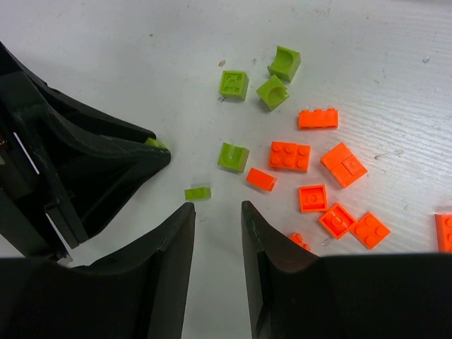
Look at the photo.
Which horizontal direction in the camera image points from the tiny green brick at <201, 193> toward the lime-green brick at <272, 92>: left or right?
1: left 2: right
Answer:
2
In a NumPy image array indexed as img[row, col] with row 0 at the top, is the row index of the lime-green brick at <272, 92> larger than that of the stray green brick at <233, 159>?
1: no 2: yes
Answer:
1
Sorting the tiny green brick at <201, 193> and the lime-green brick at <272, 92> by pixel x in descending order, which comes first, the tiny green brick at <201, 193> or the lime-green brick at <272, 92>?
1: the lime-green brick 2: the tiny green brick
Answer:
1
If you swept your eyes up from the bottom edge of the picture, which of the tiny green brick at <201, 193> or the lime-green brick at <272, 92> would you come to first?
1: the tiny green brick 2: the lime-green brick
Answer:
1
